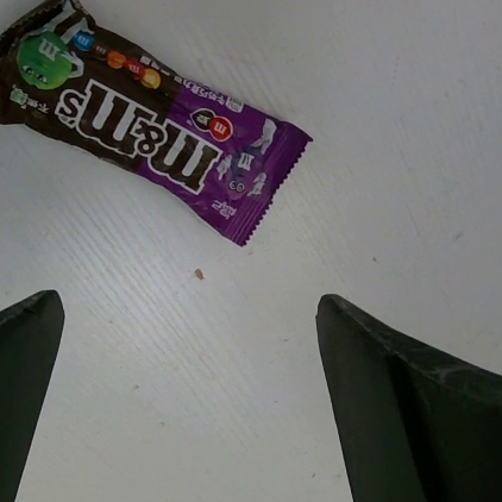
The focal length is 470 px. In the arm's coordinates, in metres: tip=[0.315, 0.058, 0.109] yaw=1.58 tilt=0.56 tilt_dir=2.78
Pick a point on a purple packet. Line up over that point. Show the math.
Purple packet: pixel (58, 74)
Going straight down, the gripper lands at: (153, 217)
Error right in the picture ≈ -0.037 m
Error up in the picture ≈ 0.068 m
Picture right, in the arm's axes = (cos(yaw), sin(yaw)) = (cos(1.58), sin(1.58)) = (-0.009, 1.000)
Picture up, in the arm's axes = (-sin(yaw), cos(yaw)) = (-1.000, -0.009)
Move = error right × picture right + error up × picture up = -0.037 × (-0.009, 1.000) + 0.068 × (-1.000, -0.009) = (-0.068, -0.038) m
New position = tip + move = (0.315, 0.058) + (-0.068, -0.038) = (0.247, 0.020) m
Distance to move = √((-0.068)² + (-0.038)²) = 0.078 m
Lined up already (within 0.02 m)? 0.078 ≥ 0.02, so no
